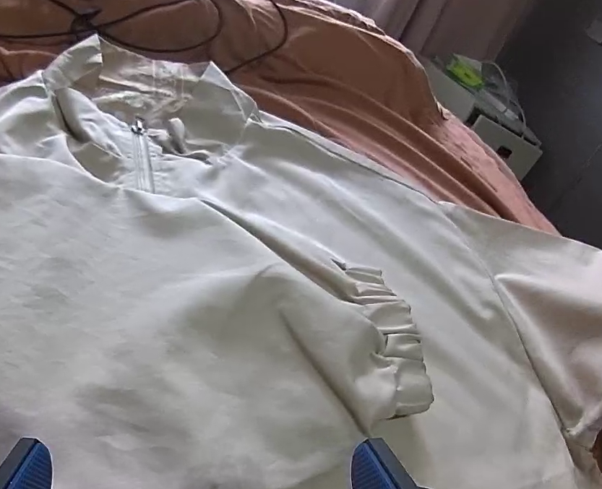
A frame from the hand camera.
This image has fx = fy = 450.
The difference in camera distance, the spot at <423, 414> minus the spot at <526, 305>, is -17 centimeters.
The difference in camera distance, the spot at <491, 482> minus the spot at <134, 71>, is -15 centimeters.
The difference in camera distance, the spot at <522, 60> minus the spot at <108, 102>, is 123 centimeters.
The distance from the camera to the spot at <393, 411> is 23 centimeters.
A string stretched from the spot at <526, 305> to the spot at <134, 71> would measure 47 centimeters.
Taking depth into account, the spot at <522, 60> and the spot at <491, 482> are 183 centimeters apart.
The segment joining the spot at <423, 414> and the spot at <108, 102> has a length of 35 centimeters.
